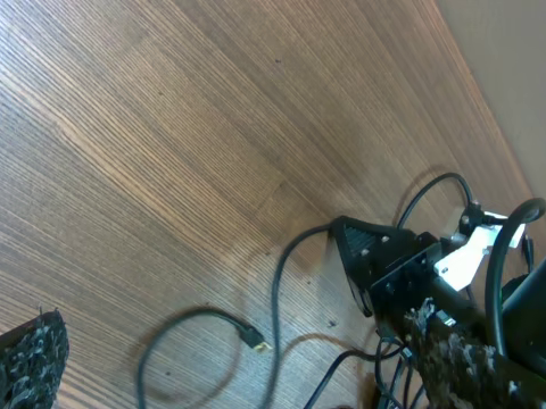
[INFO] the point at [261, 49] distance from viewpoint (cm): 31.9
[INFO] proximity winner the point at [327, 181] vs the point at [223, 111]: point at [223, 111]
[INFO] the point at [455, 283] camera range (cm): 29.8
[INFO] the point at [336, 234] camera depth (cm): 35.6
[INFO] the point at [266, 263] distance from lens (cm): 34.2
